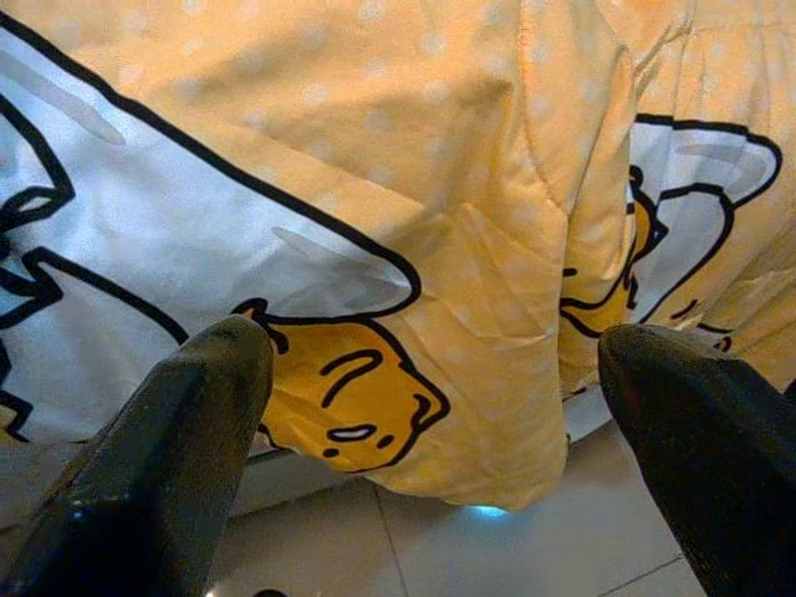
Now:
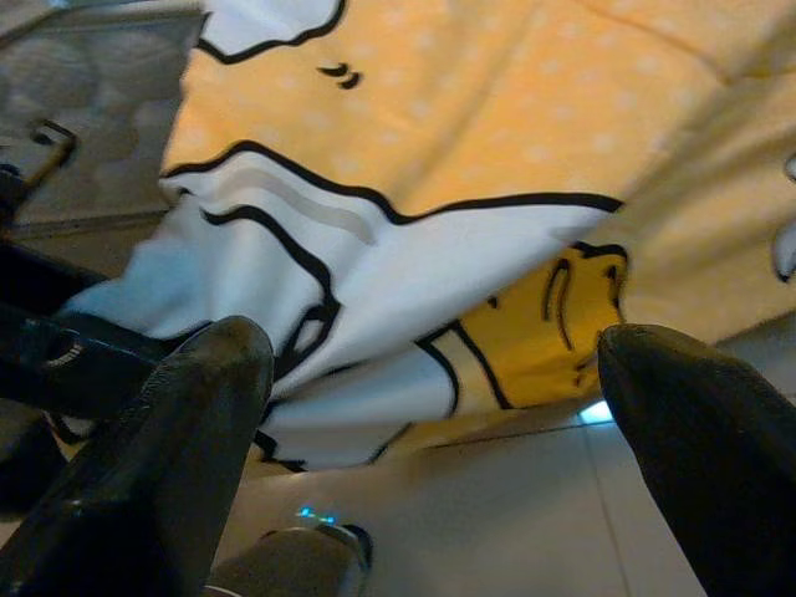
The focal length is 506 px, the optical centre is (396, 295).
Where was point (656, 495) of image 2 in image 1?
on the gripper
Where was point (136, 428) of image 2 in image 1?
on the gripper
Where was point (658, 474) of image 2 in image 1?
on the gripper
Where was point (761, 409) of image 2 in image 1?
on the gripper
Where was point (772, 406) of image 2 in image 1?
on the gripper
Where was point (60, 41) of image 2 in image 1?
out of view
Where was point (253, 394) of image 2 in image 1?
on the gripper
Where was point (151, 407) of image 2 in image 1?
on the gripper
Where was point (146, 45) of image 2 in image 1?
out of view
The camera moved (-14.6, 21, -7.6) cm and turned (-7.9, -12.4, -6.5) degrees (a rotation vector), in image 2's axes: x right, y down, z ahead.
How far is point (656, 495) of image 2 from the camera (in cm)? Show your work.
In image 1: it moves with the camera, so can't triangulate
Depth by eye ≈ 8.6 cm
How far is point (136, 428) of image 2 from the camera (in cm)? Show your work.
In image 1: it moves with the camera, so can't triangulate
Depth by eye ≈ 6.4 cm
